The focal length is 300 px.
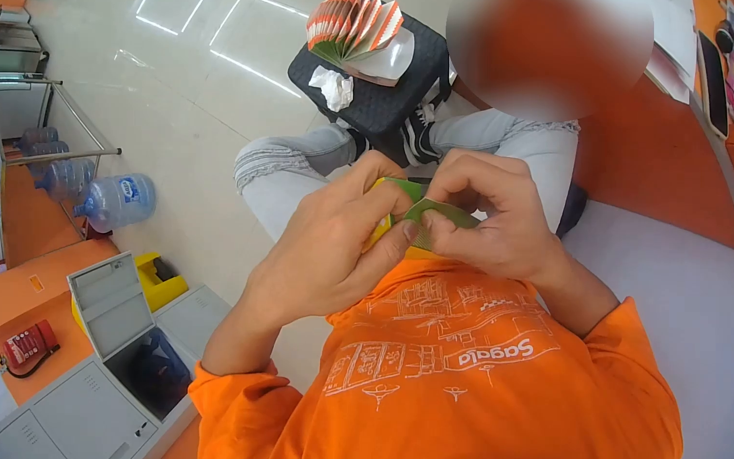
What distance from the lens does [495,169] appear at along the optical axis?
0.173 metres

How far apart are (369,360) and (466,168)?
0.201 meters

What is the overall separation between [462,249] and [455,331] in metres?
0.162

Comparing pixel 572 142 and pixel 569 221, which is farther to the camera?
pixel 569 221

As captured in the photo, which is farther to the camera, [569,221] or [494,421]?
[569,221]

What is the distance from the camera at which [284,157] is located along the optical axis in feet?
1.681

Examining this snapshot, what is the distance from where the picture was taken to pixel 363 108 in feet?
1.937

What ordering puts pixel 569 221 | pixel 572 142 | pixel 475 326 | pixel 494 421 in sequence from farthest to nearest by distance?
pixel 569 221
pixel 572 142
pixel 475 326
pixel 494 421

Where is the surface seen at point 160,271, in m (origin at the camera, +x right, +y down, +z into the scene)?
(-1.081, 0.232, 1.270)

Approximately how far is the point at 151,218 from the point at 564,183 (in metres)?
1.701

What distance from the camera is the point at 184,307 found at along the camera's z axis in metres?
1.222

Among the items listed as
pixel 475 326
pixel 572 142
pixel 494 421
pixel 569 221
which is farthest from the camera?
pixel 569 221

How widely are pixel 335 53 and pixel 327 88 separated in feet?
0.376

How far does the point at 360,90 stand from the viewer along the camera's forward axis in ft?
1.934

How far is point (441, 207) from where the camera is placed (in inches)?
8.55

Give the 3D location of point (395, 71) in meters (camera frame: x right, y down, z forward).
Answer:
(0.056, -0.312, 0.528)

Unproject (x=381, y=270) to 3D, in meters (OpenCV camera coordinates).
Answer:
(0.010, 0.027, 0.197)

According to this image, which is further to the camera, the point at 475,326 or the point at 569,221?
the point at 569,221

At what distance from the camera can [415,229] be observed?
8.54 inches

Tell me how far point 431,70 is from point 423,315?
0.505m

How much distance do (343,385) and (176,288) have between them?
135.3cm

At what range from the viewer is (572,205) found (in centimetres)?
91.6

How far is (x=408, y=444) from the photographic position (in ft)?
0.557
